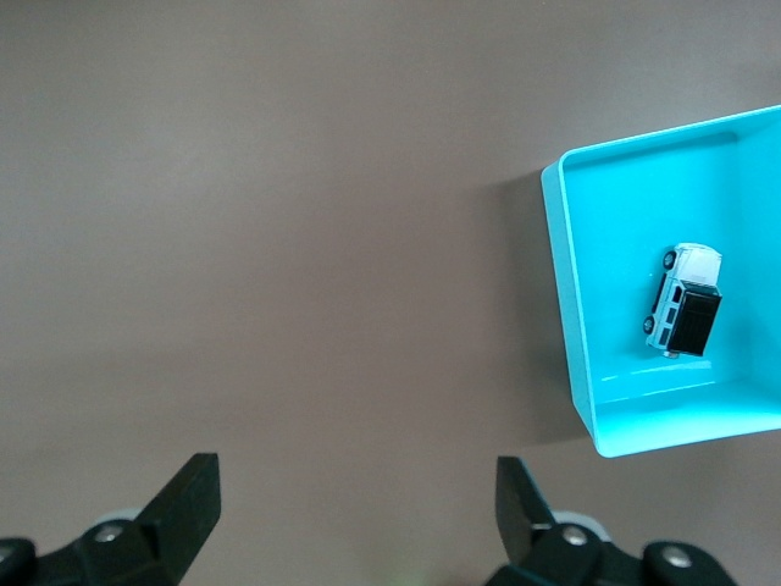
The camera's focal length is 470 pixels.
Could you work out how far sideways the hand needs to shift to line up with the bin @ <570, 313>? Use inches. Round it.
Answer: 8 inches to the right, approximately.
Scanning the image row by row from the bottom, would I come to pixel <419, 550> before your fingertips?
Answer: Yes.
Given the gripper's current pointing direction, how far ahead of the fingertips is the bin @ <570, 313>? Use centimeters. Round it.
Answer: About 34 centimeters, forward only.
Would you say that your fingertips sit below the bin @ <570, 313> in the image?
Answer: Yes.
